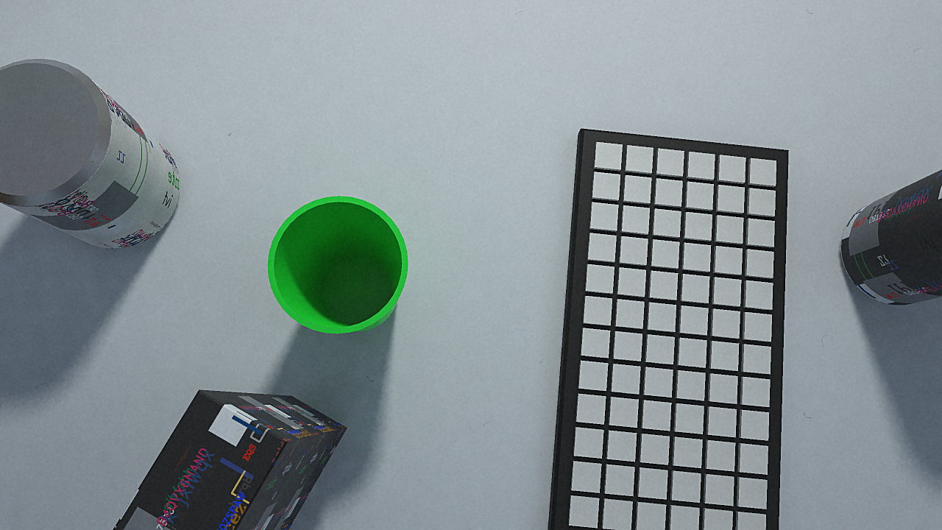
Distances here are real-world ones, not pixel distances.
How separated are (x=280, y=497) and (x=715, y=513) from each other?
24.6 cm

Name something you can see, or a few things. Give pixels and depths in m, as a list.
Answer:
- cup (338, 265): 0.476 m

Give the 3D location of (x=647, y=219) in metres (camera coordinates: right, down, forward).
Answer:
(0.106, -0.027, 0.474)

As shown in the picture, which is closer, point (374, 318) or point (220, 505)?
point (220, 505)

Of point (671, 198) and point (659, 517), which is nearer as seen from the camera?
point (659, 517)

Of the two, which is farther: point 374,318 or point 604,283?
point 604,283

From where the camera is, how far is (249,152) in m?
0.490

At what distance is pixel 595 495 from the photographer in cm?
44.8

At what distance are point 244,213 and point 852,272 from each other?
14.63 inches

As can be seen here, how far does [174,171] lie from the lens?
473 mm

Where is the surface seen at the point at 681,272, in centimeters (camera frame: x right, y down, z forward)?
(12.5, 0.5, 47.2)

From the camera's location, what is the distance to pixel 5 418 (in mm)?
457

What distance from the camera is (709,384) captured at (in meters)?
0.460

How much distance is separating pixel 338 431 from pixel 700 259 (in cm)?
23.2

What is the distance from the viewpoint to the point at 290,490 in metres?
0.365

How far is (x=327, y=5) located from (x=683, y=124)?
0.240 meters

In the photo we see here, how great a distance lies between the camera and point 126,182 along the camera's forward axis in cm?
40.9

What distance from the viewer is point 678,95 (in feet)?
1.662
